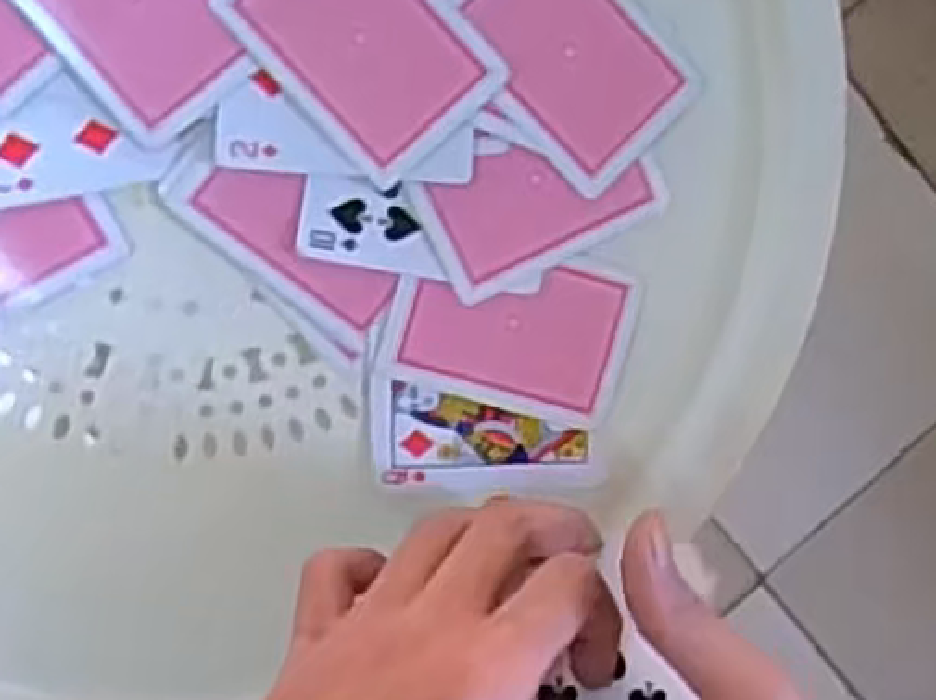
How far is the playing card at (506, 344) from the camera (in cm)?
47.4
